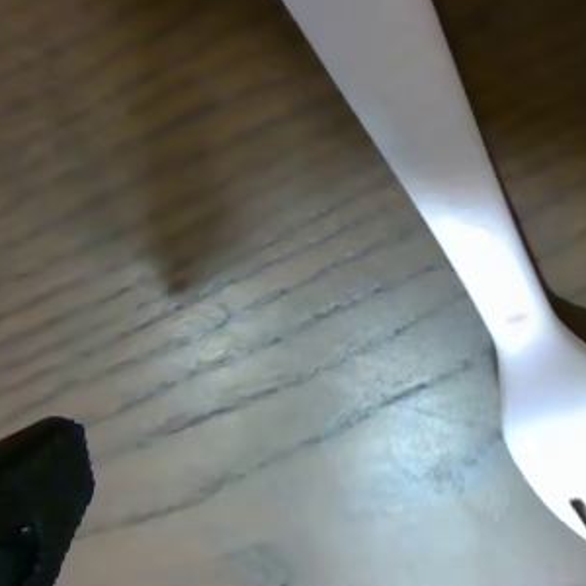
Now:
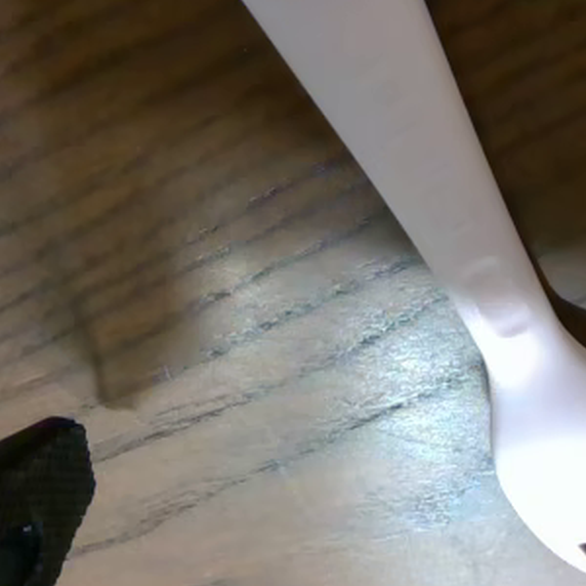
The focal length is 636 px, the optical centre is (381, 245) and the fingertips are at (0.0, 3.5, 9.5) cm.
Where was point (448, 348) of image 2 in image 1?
[464, 335]
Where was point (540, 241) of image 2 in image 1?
[539, 248]
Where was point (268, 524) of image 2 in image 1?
[308, 492]
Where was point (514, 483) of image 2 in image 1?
[520, 450]
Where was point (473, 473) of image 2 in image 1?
[484, 445]
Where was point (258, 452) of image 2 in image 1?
[304, 426]
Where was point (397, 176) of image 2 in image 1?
[429, 198]
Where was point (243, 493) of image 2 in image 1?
[287, 464]
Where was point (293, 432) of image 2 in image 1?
[335, 408]
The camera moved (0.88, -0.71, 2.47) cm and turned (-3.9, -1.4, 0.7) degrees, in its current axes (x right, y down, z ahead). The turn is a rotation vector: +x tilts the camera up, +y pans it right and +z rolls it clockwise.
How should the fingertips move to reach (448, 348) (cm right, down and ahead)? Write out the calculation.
Match in image 1: (464, 335)
Lens distortion: small
Corrected for the turn = (464, 335) rotated by (3.9, 1.4, -0.7) degrees = (480, 290)
Disparity in y = 290 − 348 = -58 px
Pixels from centre = 290 − 245 = 45 px
Depth = (focal length × move down − pixels from centre × move ahead) ÷ disparity = (636 × (-0.71) − 45 × 2.47) ÷ (-58) = (-451.56 − 111.15) ÷ (-58) = -562.71 ÷ (-58) = 9.7 cm
Right of the camera = (x − centre x) × depth ÷ focal length = (448 − 381) × 9.7 ÷ 636 = 1.0 cm
Down from the camera = (y − centre y) × depth ÷ focal length = (348 − 245) × 9.7 ÷ 636 = 1.6 cm
Offset = (right, down, depth) − fingertips = (1.0, 1.6, 9.7) − (0.0, 3.5, 9.5) = (1.0, -1.9, 0.2) cm
If I closed now, would that point be between the fingertips? maybe
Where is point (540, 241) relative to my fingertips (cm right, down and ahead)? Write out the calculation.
Match in image 1: (539, 248)
Lens distortion: small
Corrected for the turn = (539, 248) rotated by (3.9, 1.4, -0.7) degrees = (556, 202)
Disparity in y = 202 − 241 = -39 px
Pixels from centre = 202 − 245 = -43 px
Depth = (focal length × move down − pixels from centre × move ahead) ÷ disparity = (636 × (-0.71) − (-43) × 2.47) ÷ (-39) = (-451.56 − (-106.21)) ÷ (-39) = -345.35 ÷ (-39) = 8.9 cm
Right of the camera = (x − centre x) × depth ÷ focal length = (540 − 381) × 8.9 ÷ 636 = 2.2 cm
Down from the camera = (y − centre y) × depth ÷ focal length = (241 − 245) × 8.9 ÷ 636 = -0.1 cm
Offset = (right, down, depth) − fingertips = (2.2, -0.1, 8.9) − (0.0, 3.5, 9.5) = (2.2, -3.6, -0.6) cm
If I closed now, would that point be between the fingertips? no
